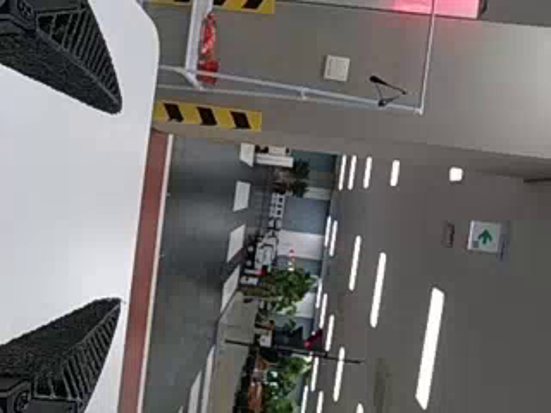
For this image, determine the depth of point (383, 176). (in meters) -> 6.97 m
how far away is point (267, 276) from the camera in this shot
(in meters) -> 9.21 m
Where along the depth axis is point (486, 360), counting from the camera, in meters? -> 2.91 m
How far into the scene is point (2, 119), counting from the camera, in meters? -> 0.27 m
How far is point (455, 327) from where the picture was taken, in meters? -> 3.48 m
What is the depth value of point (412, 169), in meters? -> 5.38 m
